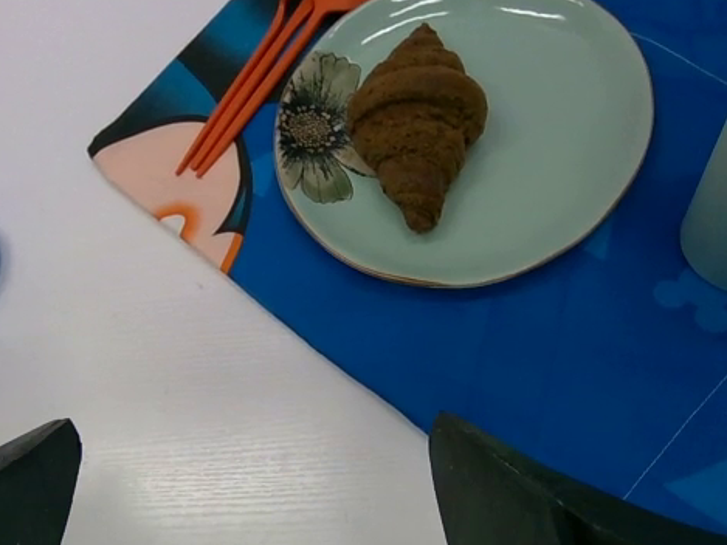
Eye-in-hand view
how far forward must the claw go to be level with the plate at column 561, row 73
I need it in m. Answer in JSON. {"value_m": 0.246}
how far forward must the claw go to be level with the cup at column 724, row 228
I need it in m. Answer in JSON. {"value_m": 0.123}
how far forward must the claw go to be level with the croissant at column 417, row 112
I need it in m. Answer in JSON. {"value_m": 0.209}
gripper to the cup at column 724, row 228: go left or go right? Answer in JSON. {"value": "right"}
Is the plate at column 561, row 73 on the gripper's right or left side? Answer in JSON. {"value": "right"}
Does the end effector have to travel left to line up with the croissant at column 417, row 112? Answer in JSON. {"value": false}
